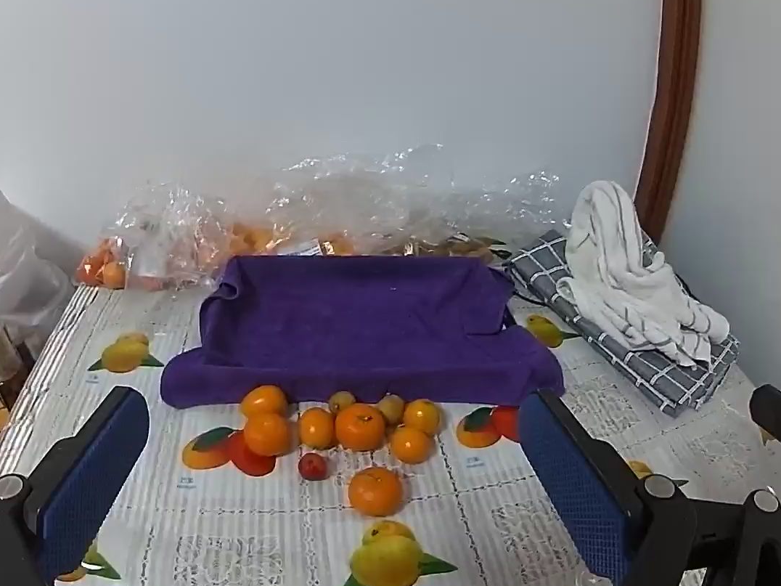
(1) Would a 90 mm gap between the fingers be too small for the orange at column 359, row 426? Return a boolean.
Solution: False
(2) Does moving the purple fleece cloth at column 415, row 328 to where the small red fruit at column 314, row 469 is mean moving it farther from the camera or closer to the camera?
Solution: Closer
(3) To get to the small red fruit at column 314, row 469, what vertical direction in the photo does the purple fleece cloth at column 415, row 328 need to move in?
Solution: Down
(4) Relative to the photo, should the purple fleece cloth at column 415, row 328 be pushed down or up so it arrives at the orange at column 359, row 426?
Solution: Down
